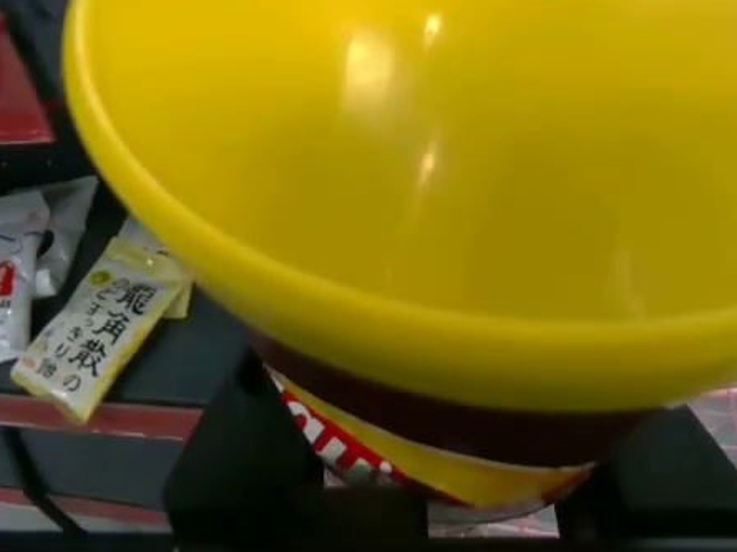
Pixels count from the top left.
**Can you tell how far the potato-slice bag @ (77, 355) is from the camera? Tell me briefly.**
Its depth is about 56 cm.

